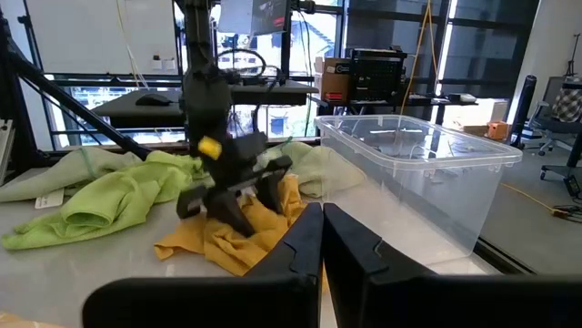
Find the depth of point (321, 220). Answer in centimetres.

8.9 centimeters

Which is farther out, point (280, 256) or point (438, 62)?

Point (438, 62)

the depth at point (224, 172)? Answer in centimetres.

40.0 centimeters

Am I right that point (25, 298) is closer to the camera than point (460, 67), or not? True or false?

True

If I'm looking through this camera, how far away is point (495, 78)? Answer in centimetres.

434.5 centimeters

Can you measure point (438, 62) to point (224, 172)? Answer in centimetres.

452.8 centimeters

